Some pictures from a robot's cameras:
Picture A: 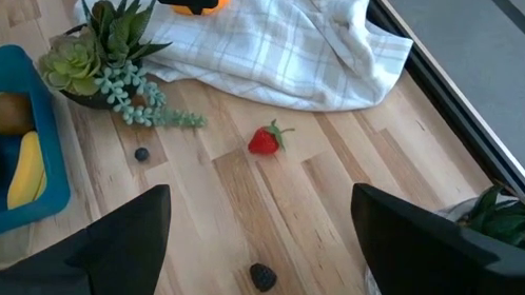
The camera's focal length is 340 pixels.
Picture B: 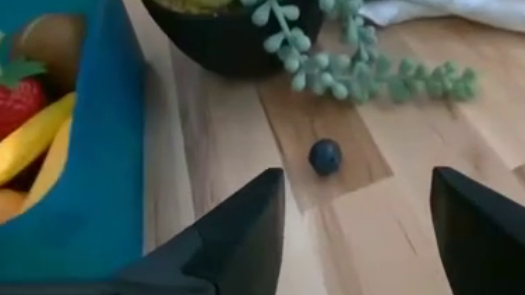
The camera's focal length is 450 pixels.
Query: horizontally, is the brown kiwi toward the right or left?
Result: Left.
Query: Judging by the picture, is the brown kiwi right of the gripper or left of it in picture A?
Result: Left.
